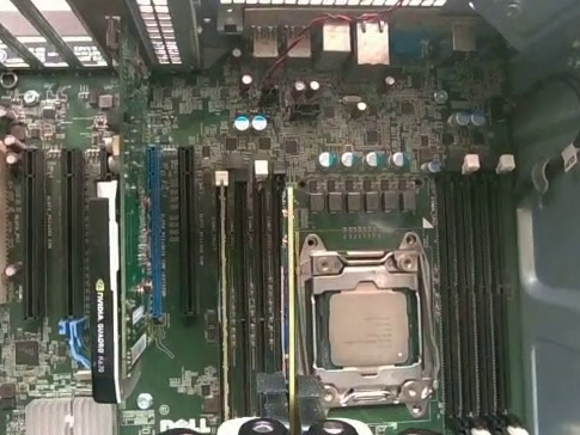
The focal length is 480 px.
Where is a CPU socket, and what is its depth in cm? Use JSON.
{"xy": [371, 350], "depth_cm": 25.5}
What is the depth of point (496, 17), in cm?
22.0
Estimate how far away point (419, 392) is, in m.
0.258
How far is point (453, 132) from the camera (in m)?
0.272
